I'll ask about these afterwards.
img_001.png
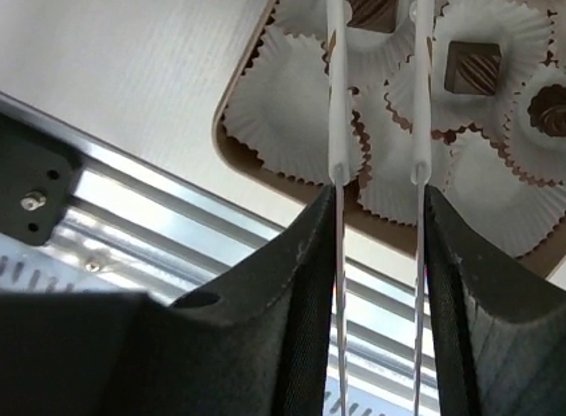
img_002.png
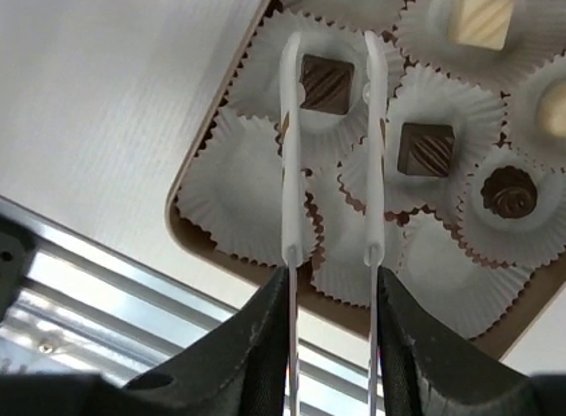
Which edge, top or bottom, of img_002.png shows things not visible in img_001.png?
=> Top.
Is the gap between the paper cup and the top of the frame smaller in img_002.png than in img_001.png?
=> No.
